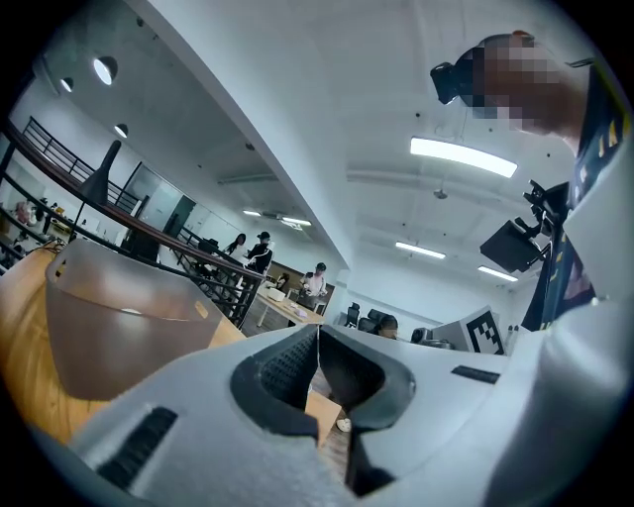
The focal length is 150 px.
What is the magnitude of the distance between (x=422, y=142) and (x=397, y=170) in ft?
4.546

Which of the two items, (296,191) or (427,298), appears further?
(427,298)

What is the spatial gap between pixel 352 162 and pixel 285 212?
3.631 metres

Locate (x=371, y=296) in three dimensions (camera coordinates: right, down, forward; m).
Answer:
(1.789, 1.387, 4.448)

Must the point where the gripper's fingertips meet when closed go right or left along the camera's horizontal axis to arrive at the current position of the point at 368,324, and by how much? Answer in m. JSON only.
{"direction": "right", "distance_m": 0.739}

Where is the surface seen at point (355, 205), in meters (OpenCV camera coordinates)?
(1.036, -1.236, 3.719)

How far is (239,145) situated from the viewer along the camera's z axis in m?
3.154

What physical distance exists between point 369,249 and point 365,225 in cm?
114.0

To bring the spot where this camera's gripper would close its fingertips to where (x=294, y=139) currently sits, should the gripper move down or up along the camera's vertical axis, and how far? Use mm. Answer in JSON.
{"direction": "up", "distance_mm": 1404}

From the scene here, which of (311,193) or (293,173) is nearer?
(293,173)

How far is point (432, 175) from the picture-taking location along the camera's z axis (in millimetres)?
2032

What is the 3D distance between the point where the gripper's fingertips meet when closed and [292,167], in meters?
1.869

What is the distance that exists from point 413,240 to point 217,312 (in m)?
4.737

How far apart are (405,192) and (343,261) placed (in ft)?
8.060

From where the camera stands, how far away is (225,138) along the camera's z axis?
3.007 metres

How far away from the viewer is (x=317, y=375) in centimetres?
175.7

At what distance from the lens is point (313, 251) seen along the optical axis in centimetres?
589.4

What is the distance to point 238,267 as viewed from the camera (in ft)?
4.792

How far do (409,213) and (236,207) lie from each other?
6.714 meters

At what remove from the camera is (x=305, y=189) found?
76.23 inches

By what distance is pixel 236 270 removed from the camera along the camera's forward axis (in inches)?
56.41

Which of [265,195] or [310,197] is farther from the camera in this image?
[265,195]

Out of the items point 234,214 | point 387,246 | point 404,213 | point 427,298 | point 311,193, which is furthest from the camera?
point 234,214

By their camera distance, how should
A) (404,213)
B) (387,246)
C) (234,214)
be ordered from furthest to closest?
1. (234,214)
2. (387,246)
3. (404,213)

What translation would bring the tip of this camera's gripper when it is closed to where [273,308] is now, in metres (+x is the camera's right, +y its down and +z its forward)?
(-0.525, 0.644, 1.657)

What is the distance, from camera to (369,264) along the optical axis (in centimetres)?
485.4

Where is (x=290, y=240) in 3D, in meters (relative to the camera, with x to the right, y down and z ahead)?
(-1.073, -0.555, 6.447)
